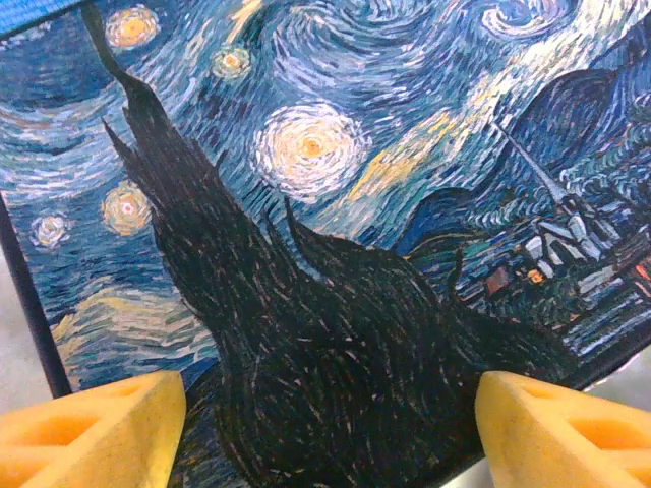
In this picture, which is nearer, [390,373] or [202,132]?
[390,373]

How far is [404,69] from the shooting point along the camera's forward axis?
0.430 ft

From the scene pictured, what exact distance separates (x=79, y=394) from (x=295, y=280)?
0.187 ft

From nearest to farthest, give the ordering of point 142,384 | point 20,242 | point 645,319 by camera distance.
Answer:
point 142,384 → point 645,319 → point 20,242

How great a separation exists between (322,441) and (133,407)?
0.049 metres

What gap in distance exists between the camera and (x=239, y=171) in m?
0.126

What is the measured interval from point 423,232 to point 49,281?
11.2 centimetres

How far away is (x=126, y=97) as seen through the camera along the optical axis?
0.137m

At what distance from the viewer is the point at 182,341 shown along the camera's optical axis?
11.2 cm

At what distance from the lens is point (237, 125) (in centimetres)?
13.1

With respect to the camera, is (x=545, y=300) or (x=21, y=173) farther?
(x=21, y=173)

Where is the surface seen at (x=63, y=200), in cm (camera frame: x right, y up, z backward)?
(-8.4, 1.4, -12.7)

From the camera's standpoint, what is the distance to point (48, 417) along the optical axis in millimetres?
70

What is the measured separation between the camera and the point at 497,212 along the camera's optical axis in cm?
11.5

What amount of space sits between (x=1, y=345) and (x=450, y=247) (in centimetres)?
17.0

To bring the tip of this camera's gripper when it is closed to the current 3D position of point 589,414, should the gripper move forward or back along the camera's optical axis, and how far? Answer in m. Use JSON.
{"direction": "back", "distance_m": 0.025}

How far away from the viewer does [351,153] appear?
0.124m

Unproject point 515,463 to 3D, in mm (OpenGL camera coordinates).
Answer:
(37, -43, -77)

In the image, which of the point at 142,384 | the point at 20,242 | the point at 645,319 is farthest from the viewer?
the point at 20,242

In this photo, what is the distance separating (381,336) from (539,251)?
0.050 meters

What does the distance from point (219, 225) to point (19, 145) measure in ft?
0.256

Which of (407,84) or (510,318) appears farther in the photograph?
(407,84)

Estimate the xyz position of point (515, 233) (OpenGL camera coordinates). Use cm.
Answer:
(5.4, 0.3, -11.3)

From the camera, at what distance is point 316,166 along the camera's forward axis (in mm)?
124

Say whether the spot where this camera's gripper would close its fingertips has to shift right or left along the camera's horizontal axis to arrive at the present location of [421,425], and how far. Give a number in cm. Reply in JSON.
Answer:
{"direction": "right", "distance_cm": 2.3}

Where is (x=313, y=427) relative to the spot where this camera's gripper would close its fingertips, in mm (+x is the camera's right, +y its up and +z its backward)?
(-4, -18, -7)

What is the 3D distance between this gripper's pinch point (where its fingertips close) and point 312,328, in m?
0.016
